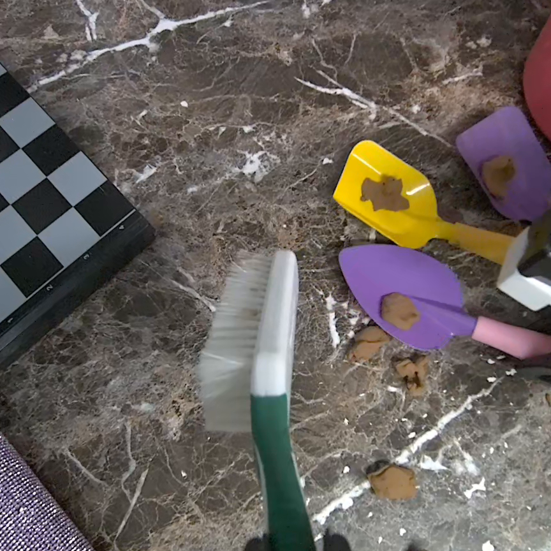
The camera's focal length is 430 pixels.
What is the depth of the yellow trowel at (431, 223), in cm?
34.2
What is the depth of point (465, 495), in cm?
30.5
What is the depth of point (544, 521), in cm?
30.4
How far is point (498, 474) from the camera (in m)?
0.31
